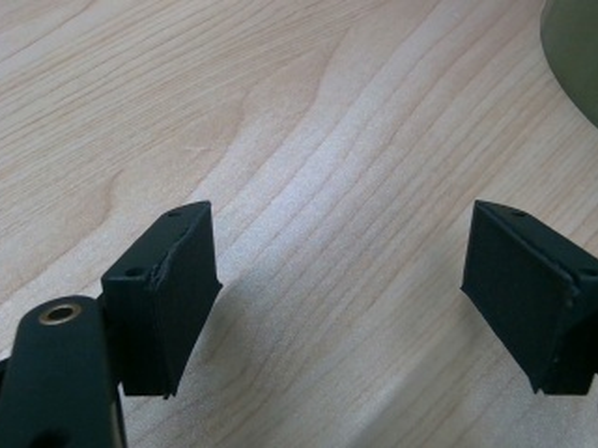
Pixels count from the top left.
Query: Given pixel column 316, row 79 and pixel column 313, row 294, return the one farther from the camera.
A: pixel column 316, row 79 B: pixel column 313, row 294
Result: A: pixel column 316, row 79
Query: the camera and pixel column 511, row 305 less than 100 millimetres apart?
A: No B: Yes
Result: B: Yes
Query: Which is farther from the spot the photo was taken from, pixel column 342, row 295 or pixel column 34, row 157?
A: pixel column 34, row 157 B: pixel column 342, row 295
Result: A: pixel column 34, row 157
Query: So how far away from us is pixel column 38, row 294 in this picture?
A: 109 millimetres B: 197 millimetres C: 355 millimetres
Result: A: 109 millimetres
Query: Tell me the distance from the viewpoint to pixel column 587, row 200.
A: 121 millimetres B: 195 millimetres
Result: A: 121 millimetres
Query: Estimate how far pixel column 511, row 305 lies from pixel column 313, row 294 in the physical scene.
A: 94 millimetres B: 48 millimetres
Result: B: 48 millimetres
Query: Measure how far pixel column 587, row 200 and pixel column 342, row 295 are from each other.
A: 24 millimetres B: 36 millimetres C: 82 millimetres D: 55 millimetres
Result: C: 82 millimetres
